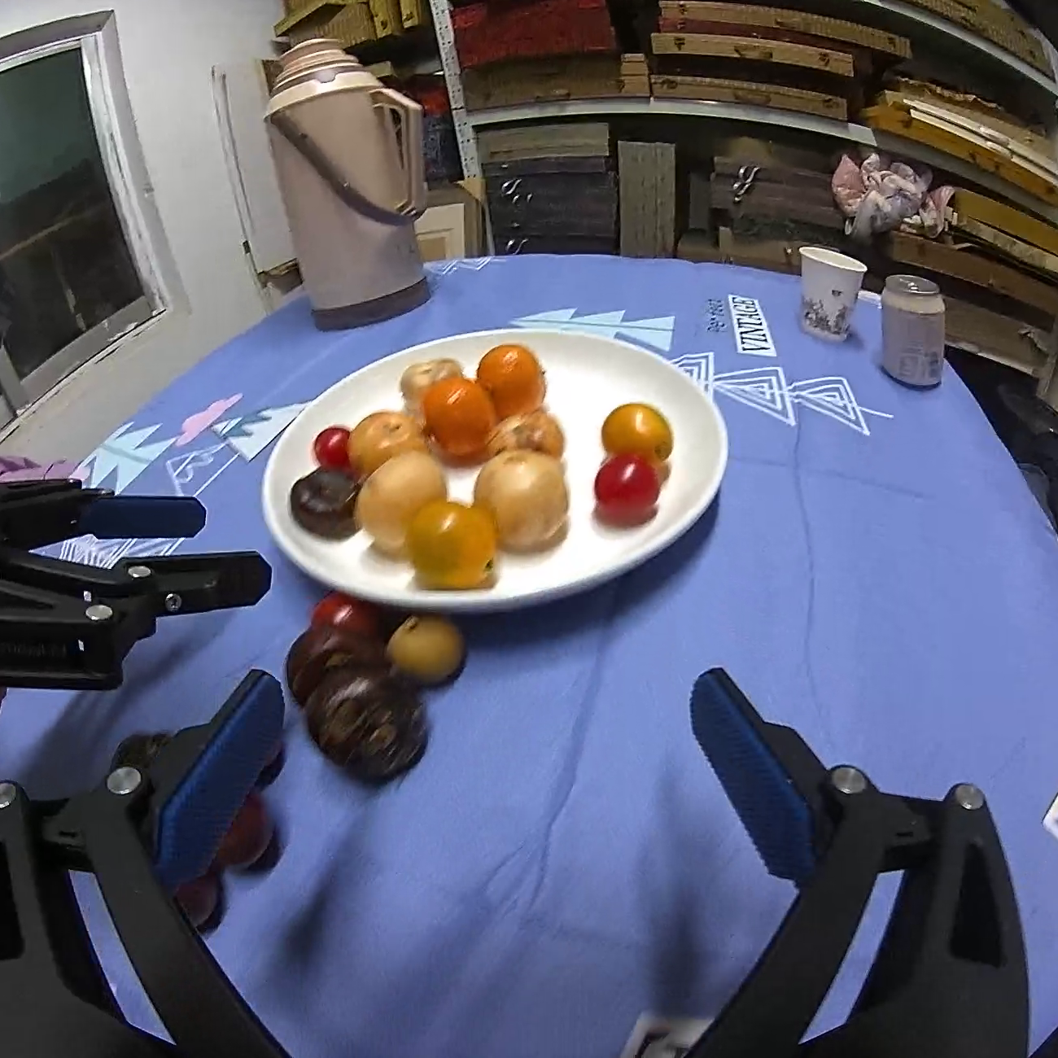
in the frame, does the dark chestnut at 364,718 sit left or right of the red tomato at 626,487? -> left
To get the dark chestnut over to the white plate at 595,376, would it have to go right or left in the image? -> right
Given a maximum jaw aperture of 2 cm, is the red tomato at 626,487 narrow enough to be grasped between the jaws? -> no
Is the white plate at 595,376 farther from or closer to the camera than the dark chestnut? State which. -> farther
Judging by depth from the camera, is the white plate at 595,376 closer or farther than the red tomato at 626,487? -> farther
